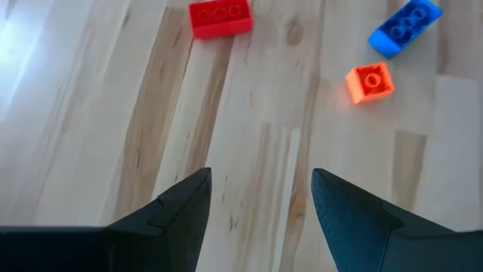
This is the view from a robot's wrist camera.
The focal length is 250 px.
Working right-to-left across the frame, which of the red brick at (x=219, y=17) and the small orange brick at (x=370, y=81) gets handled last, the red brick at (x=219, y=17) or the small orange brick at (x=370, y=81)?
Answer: The red brick.
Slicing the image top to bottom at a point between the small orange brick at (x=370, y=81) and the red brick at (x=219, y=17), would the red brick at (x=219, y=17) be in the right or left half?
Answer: Left.
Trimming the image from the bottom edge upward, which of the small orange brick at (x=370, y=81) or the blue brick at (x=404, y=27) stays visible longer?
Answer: The blue brick.
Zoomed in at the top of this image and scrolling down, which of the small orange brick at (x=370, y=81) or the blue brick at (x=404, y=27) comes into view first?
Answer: The blue brick.
